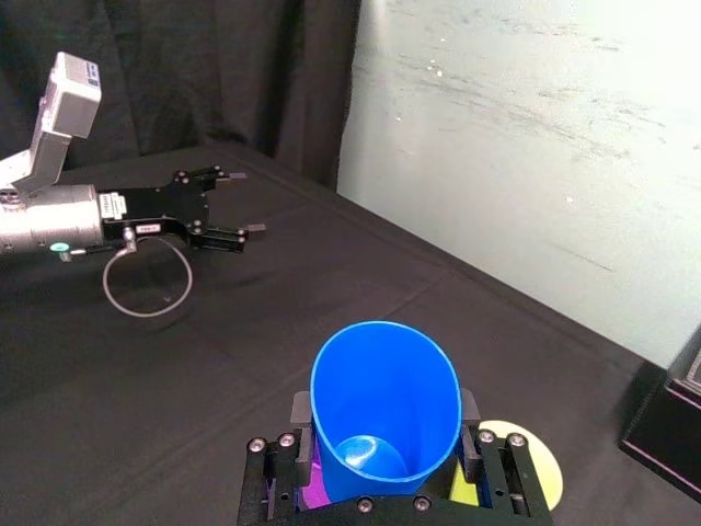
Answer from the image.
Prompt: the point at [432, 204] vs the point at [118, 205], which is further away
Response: the point at [432, 204]

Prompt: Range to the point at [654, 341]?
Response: 71.8 cm

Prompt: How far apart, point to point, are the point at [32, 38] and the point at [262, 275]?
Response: 51.2 cm

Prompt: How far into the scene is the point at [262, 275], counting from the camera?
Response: 54.9 cm

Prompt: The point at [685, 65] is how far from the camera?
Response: 57.0 cm

